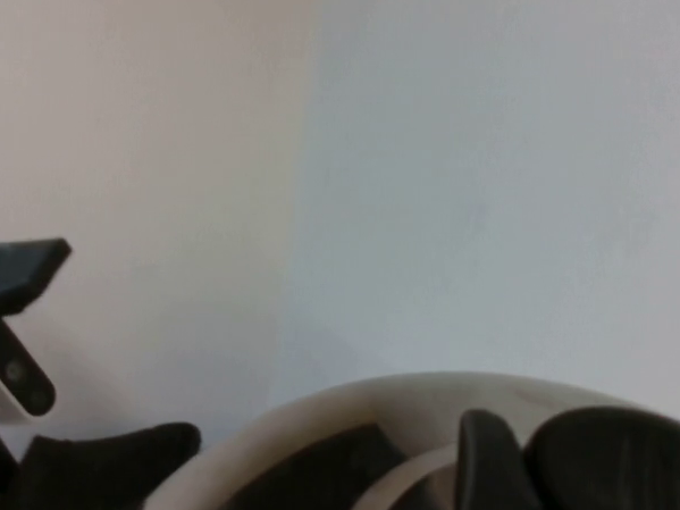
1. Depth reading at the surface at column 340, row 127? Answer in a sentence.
The depth of the surface at column 340, row 127 is 81.9 centimeters.
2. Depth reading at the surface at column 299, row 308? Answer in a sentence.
The depth of the surface at column 299, row 308 is 89.7 centimeters.
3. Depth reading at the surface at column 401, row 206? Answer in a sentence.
The depth of the surface at column 401, row 206 is 74.9 centimeters.
